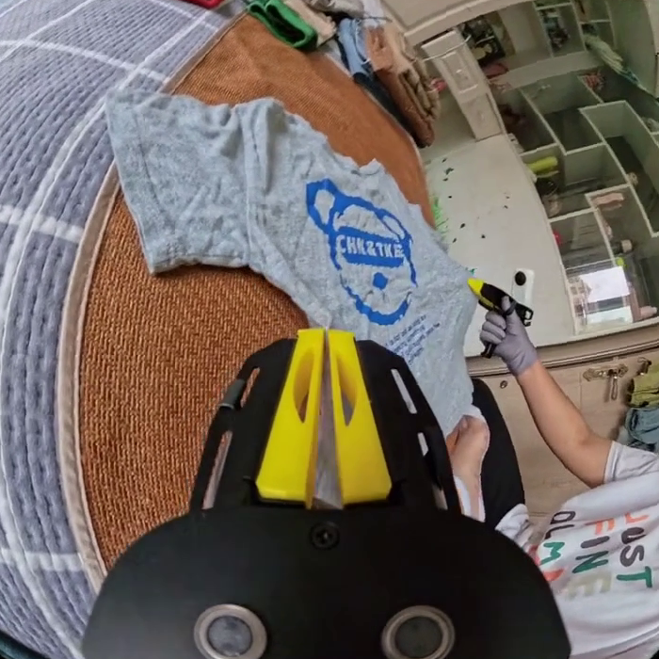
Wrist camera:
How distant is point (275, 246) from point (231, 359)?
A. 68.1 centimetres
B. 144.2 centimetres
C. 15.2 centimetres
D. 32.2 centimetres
C
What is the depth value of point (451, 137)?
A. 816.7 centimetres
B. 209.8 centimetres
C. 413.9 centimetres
B
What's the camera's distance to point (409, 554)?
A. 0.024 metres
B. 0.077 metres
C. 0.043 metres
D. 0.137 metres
C
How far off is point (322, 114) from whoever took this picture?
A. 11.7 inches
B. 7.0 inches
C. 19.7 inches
C
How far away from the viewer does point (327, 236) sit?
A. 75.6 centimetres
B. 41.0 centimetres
B
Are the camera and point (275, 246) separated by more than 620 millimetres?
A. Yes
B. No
B
